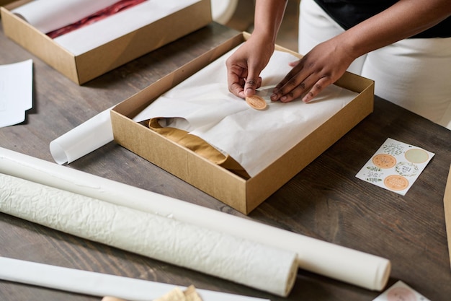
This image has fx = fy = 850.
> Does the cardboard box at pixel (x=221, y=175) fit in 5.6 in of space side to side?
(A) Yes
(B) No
B
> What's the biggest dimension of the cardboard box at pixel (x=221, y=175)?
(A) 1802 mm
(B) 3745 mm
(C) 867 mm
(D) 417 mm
D
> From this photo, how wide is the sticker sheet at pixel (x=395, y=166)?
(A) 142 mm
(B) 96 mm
B
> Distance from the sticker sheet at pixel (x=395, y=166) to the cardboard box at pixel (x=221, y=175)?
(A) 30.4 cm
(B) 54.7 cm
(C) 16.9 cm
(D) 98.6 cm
A
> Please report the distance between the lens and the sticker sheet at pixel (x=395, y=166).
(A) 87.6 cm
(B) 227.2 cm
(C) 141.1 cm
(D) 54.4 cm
C
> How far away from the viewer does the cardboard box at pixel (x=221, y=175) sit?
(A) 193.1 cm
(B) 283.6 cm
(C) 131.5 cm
C
